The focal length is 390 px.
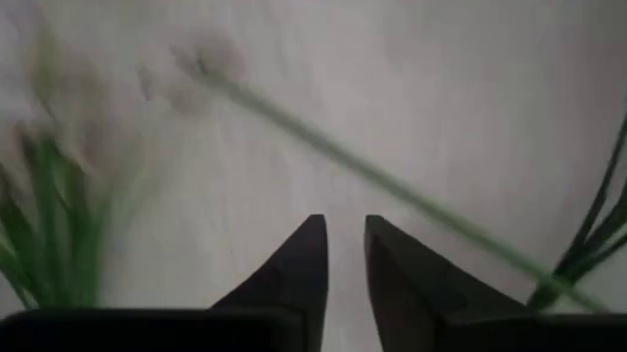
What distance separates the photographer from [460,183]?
6.12 inches

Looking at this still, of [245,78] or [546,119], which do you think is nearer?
[546,119]

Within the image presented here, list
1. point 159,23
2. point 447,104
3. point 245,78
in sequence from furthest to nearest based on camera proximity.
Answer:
1. point 159,23
2. point 245,78
3. point 447,104

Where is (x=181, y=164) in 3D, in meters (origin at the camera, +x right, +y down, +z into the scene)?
(-0.071, -0.006, 0.206)

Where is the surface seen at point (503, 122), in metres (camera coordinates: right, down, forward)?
(0.075, -0.021, 0.152)

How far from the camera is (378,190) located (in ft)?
0.548

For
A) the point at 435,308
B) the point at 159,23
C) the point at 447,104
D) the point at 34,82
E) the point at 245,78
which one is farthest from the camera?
the point at 34,82

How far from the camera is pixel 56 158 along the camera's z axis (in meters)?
0.240

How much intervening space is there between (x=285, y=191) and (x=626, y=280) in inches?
5.27

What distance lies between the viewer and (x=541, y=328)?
0.038 meters

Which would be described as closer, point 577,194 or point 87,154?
point 577,194

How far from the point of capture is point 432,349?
63 mm

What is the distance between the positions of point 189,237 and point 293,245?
0.428 ft

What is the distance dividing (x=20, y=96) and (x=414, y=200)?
27.1cm

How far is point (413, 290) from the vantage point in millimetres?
69

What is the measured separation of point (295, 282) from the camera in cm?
6.7

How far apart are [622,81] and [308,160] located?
0.411 ft

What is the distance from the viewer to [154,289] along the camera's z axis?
7.90 inches

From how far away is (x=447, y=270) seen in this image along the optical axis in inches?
2.86

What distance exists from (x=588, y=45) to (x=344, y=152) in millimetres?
104

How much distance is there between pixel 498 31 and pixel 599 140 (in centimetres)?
5.8

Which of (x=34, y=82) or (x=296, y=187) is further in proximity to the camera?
(x=34, y=82)

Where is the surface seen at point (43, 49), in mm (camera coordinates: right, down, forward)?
(-186, -87, 259)
